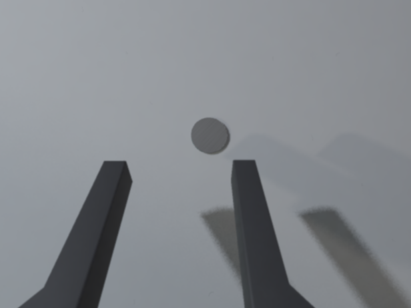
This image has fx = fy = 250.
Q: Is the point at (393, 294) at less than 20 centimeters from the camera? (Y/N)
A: Y
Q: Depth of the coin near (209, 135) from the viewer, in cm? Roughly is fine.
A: 15 centimeters
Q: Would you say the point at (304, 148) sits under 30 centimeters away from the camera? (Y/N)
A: Y
